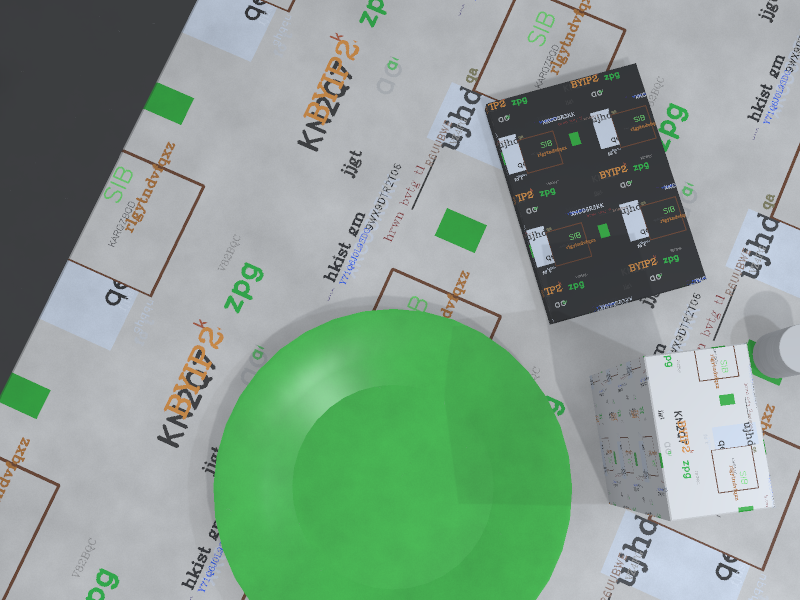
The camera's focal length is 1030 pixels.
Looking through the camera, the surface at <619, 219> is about 764 millimeters away.
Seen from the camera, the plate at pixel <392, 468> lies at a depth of 749 millimeters.
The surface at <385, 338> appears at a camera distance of 750 millimeters.
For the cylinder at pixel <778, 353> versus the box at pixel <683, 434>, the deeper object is the cylinder.
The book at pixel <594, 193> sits 766 millimeters from the camera.
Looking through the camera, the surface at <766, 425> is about 757 millimeters away.
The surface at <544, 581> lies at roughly 719 millimeters from the camera.
